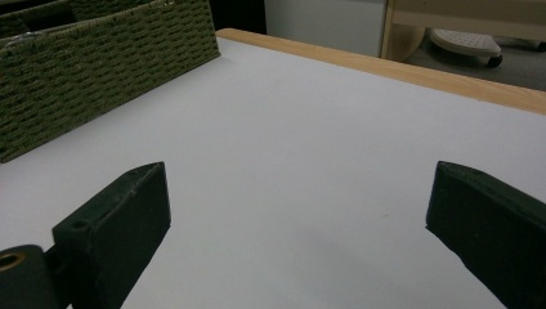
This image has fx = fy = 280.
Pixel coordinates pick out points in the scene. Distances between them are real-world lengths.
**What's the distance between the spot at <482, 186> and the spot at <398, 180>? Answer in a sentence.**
The distance separating the spot at <482, 186> and the spot at <398, 180> is roughly 20.5cm.

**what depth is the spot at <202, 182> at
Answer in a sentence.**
Along the camera's viewing axis, the spot at <202, 182> is 29.2cm out.

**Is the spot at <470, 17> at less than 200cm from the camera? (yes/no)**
Yes

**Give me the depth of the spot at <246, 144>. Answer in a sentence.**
The spot at <246, 144> appears at a camera distance of 32.9cm.

